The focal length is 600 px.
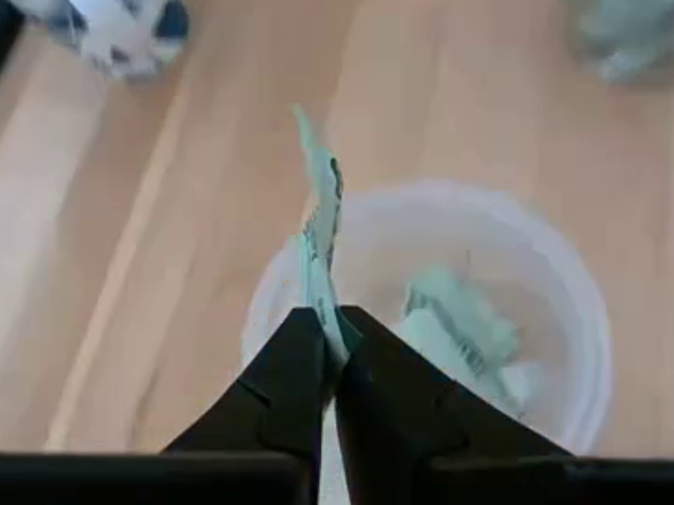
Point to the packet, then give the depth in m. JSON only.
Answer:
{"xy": [320, 305], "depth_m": 0.105}

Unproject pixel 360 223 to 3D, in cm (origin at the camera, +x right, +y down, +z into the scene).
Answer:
(0.7, -1.0, 20.8)

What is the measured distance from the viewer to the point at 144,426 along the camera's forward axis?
0.809 ft

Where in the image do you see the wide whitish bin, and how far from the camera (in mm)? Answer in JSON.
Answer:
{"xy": [439, 329], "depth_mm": 222}

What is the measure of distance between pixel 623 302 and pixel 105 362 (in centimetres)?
21.2

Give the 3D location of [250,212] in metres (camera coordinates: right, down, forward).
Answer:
(-0.041, -0.019, 0.276)

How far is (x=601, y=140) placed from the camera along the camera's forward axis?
0.25m

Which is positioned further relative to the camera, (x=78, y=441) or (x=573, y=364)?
(x=78, y=441)

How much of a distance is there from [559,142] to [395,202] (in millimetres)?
89

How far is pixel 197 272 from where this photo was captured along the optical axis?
0.27m

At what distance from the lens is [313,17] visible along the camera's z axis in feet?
1.03

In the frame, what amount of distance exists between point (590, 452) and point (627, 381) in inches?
1.08

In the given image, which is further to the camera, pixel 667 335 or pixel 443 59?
pixel 443 59

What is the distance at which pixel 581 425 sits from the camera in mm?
163

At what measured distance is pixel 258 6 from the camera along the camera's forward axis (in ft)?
1.08

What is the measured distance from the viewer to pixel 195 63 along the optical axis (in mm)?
325

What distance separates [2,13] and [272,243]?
0.28m

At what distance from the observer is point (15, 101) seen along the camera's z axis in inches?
13.94

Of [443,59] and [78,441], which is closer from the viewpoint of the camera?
[78,441]
